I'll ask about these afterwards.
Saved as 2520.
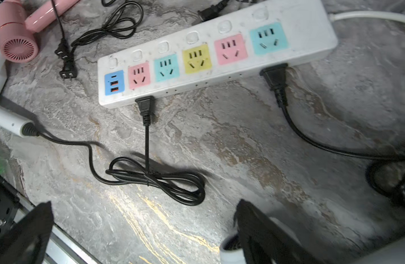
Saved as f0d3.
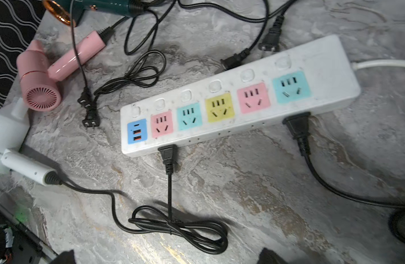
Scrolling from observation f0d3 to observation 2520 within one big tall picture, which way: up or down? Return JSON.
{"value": "down"}

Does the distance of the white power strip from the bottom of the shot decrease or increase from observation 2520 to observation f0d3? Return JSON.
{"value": "decrease"}

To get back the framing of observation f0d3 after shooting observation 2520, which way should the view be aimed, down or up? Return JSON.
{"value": "up"}

